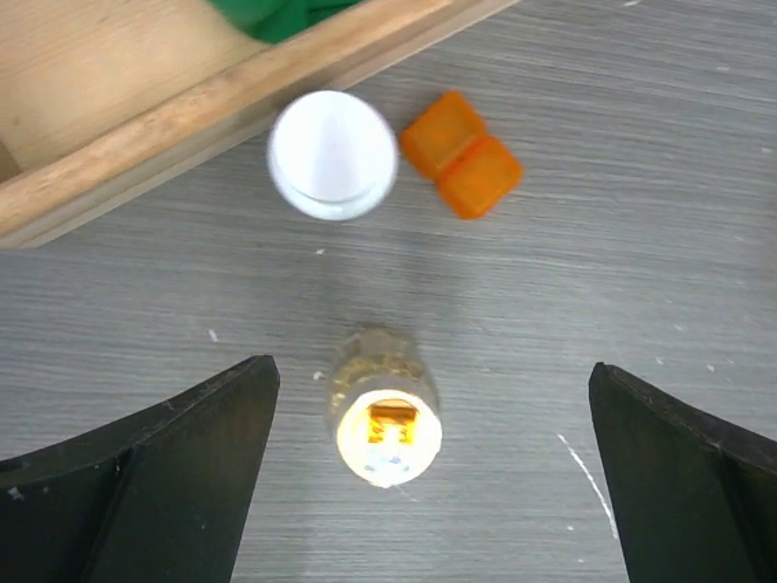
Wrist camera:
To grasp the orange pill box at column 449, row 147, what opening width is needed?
I'd estimate 1.4 inches.
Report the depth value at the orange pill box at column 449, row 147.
Approximately 10.1 inches.
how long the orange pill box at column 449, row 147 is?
2.2 inches, roughly.
